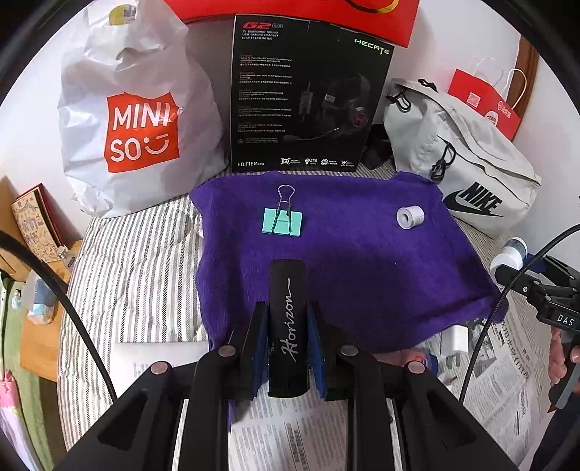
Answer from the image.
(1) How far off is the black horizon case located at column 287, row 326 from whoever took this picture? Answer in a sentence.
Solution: The camera is 11.1 cm from the black horizon case located at column 287, row 326.
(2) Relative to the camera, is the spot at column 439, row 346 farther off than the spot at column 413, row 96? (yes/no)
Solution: No.
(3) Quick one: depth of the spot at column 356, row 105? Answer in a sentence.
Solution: The camera is 25.5 cm from the spot at column 356, row 105.
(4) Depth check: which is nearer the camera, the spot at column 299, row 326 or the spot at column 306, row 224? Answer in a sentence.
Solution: Pretty sure it's the spot at column 299, row 326.
